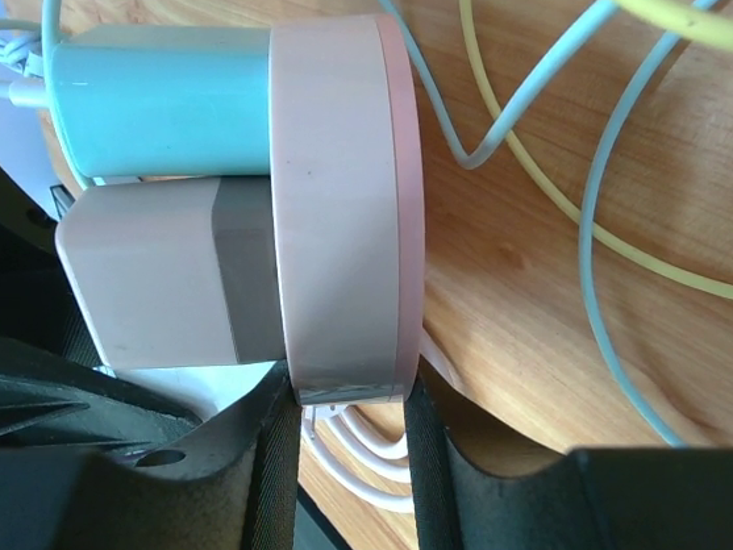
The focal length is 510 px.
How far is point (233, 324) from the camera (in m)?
0.116
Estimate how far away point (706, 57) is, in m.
0.097
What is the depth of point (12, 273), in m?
0.174
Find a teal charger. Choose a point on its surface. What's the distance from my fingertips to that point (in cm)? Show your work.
Where the fingertips would meet: pixel (357, 363), depth ≈ 14.9 cm
Teal charger: pixel (149, 99), depth ≈ 10.3 cm
Forward = object depth - fingertip depth = 10.3 - 14.9 = -4.6 cm
Right of the fingertips ≈ -4.2 cm
Down from the fingertips ≈ -6.0 cm
Total distance = sqrt(forward^2 + right^2 + down^2) = sqrt((-4.6)^2 + (-4.2)^2 + (-6.0)^2) = 8.6 cm
